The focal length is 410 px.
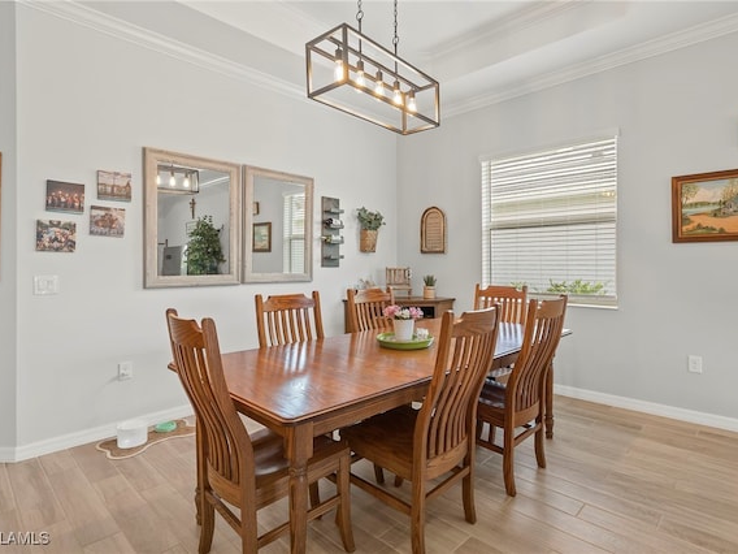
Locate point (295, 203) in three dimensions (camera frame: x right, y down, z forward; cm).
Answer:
(-72, -72, 402)

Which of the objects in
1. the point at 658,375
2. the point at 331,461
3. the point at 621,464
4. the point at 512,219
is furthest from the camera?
the point at 512,219

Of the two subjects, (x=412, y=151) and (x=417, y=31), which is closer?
(x=417, y=31)

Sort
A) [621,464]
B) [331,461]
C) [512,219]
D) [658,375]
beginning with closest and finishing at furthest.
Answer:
[331,461] < [621,464] < [658,375] < [512,219]

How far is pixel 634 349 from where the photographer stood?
3.35 meters

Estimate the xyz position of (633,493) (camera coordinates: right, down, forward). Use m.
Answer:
(1.40, 1.15, 2.16)

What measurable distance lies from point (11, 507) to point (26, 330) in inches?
40.6

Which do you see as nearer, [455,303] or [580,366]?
[580,366]

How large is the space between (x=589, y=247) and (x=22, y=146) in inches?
169

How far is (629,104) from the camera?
3.34 metres

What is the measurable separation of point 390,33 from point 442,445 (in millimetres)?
3206

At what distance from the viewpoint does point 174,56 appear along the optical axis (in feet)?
10.4

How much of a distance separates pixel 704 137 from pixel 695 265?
37.4 inches

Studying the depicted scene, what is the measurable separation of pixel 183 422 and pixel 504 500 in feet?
7.83

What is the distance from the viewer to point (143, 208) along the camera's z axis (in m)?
3.05

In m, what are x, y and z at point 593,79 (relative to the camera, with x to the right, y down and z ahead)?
(1.94, -1.70, 3.51)

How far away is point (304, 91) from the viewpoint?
157 inches

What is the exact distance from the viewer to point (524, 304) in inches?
125

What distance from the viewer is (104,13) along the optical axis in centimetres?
277

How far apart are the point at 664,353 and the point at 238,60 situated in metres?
4.17

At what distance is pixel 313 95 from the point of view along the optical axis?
2079mm

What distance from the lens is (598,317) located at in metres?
3.53

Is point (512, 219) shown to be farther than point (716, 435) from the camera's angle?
Yes
